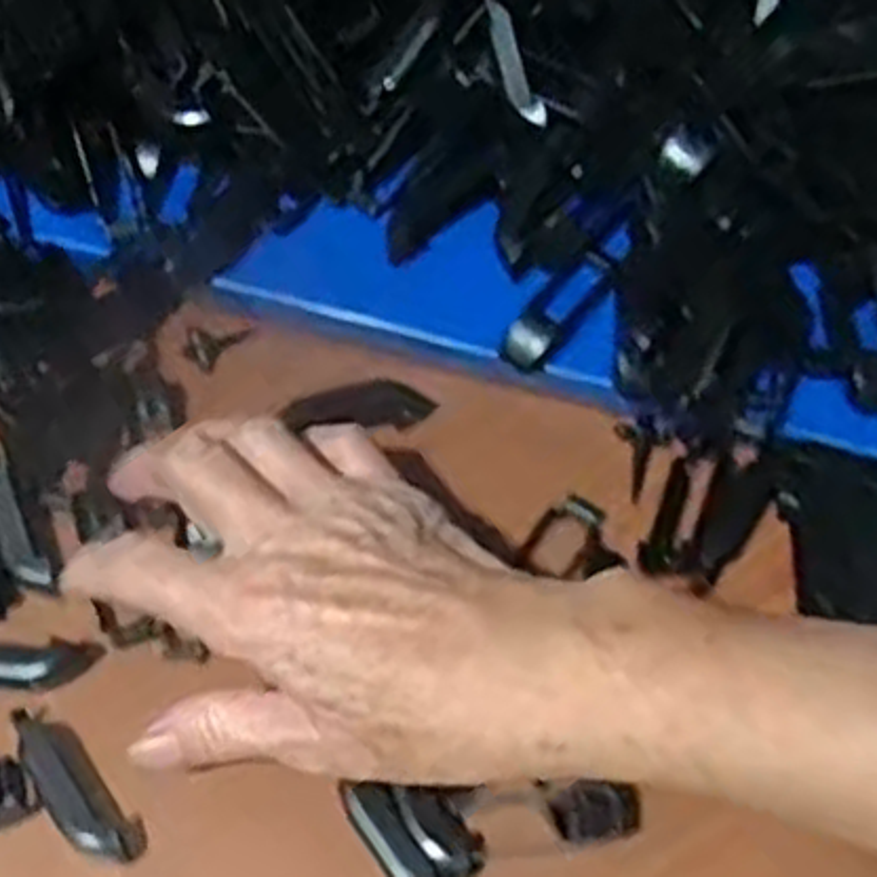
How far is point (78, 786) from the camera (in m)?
0.40
